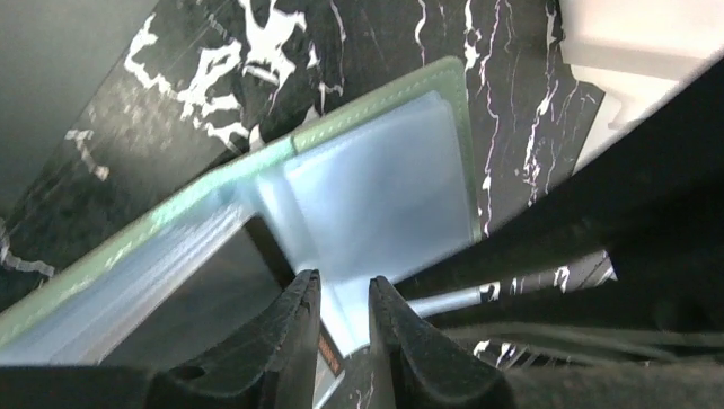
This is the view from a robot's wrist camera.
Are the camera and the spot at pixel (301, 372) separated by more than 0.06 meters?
yep
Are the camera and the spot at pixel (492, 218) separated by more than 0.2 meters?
yep
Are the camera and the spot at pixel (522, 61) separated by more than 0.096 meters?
yep
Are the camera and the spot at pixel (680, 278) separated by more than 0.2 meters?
nope
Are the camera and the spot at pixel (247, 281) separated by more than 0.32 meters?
nope
